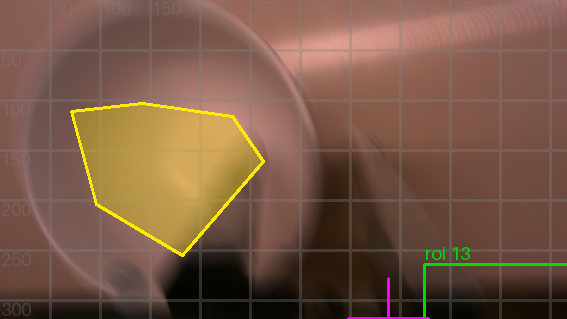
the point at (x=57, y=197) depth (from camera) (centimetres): 11.6
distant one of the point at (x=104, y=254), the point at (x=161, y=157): point at (x=161, y=157)
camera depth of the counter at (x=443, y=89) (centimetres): 13.5
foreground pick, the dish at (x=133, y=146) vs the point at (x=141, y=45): point at (x=141, y=45)
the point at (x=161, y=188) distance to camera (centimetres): 14.7
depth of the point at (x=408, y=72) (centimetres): 13.7
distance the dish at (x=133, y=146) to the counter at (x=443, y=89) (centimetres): 15.1
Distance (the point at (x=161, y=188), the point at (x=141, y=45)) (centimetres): 7.0
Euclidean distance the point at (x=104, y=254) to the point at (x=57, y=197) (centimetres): 3.0
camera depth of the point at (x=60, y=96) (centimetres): 10.9
